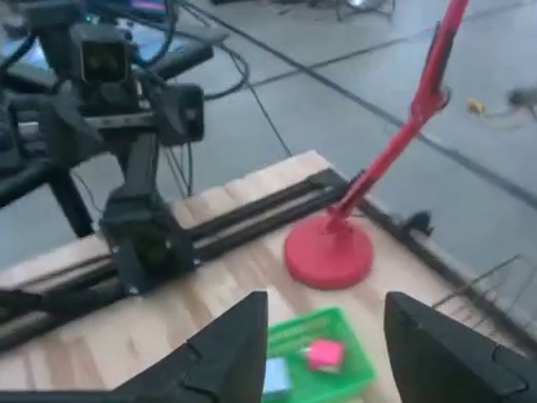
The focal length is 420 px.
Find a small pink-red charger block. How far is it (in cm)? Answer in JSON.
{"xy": [325, 350], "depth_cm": 53.9}
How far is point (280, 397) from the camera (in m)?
0.52
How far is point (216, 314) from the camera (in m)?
0.64
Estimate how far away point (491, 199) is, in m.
2.08
